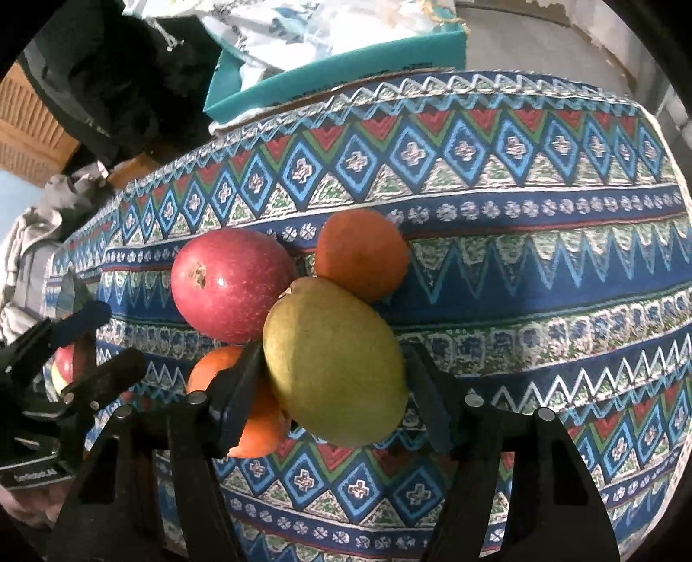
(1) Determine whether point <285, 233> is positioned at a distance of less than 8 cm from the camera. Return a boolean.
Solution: False
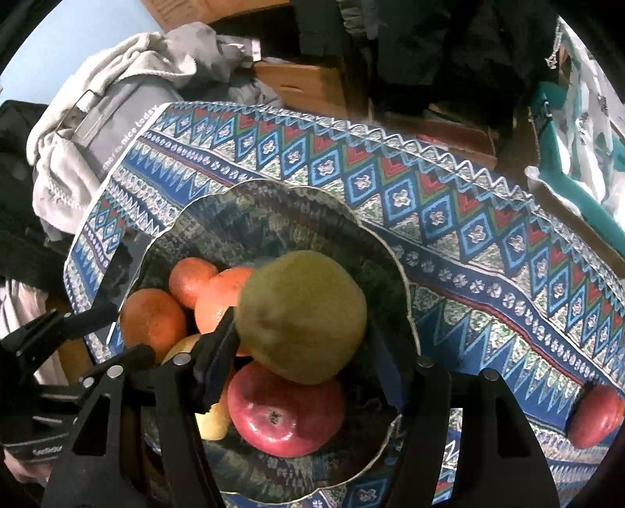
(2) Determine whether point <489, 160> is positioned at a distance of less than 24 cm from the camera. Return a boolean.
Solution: False
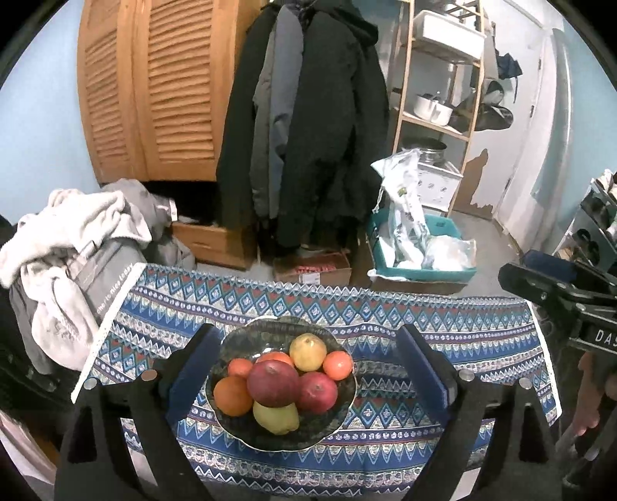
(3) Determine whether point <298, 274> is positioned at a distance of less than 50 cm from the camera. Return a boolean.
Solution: False
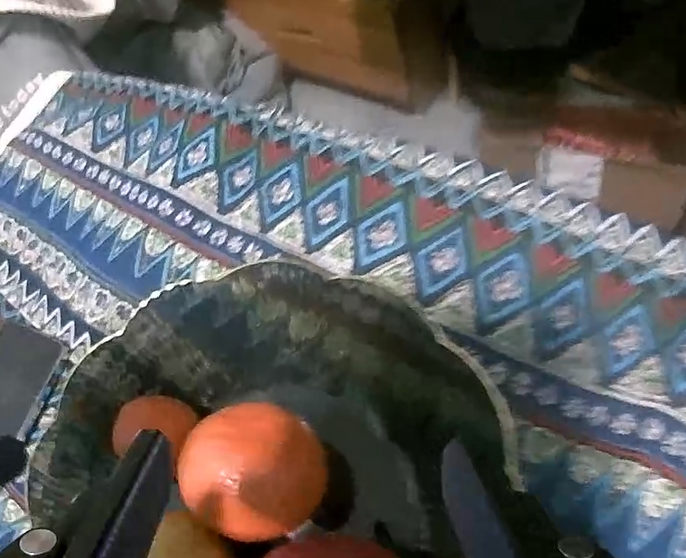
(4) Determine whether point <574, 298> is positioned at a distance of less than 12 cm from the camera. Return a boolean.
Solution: False
